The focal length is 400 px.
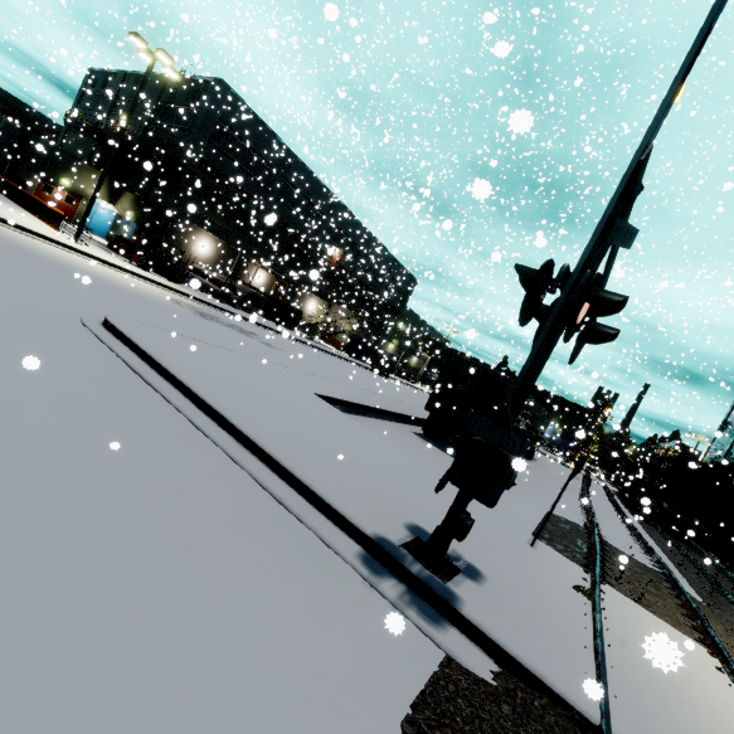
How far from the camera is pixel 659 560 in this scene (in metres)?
13.2

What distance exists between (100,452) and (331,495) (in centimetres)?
278

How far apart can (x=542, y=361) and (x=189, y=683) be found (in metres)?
4.44

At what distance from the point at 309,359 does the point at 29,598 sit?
21697 mm

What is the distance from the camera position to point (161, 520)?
368 centimetres

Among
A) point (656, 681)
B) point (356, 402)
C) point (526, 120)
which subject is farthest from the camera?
point (356, 402)

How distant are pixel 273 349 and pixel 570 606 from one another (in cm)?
1689

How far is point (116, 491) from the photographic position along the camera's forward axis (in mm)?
3759

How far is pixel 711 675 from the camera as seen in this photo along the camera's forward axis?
20.0 ft

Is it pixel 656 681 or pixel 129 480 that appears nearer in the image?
pixel 129 480

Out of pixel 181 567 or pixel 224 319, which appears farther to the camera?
pixel 224 319

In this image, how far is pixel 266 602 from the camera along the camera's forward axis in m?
3.34

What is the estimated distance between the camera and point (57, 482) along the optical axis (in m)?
3.47

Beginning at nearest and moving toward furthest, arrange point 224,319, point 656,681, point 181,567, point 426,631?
point 181,567
point 426,631
point 656,681
point 224,319

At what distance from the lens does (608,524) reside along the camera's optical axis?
54.8ft

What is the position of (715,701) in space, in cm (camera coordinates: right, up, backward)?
(452, -436, -525)

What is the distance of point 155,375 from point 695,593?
15970mm

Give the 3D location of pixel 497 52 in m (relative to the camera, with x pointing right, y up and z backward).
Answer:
(0.89, 2.14, -2.81)

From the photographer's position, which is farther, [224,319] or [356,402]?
[224,319]

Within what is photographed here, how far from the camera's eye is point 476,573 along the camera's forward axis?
538 centimetres

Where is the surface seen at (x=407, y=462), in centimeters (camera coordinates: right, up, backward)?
(95, -231, -962)

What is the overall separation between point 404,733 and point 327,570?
5.35 ft

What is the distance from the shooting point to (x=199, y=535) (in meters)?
3.74
